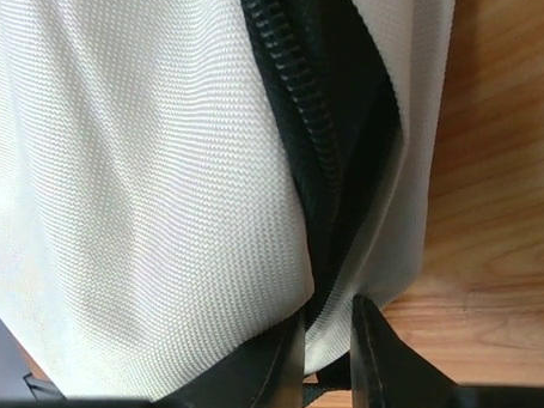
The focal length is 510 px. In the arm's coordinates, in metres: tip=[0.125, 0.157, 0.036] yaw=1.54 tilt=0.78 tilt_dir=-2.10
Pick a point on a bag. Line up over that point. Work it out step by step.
Bag: pixel (142, 131)
Where the gripper would land: (370, 269)
Offset right in the image ≈ -0.023 m
Offset up in the image ≈ 0.056 m
Image right, in the arm's axes = (cos(yaw), sin(yaw)) = (cos(1.54), sin(1.54)) = (0.031, 1.000)
Image up, in the arm's axes = (-sin(yaw), cos(yaw)) = (-1.000, 0.031)
Move = offset right × image right + offset up × image up = -0.023 × (0.031, 1.000) + 0.056 × (-1.000, 0.031) = (-0.057, -0.021) m
Target = tip + move = (0.125, 0.157) + (-0.057, -0.021) = (0.068, 0.136) m
Distance to move = √((-0.057)² + (-0.021)²) = 0.061 m
Already lined up (within 0.02 m)? 0.061 ≥ 0.02, so no
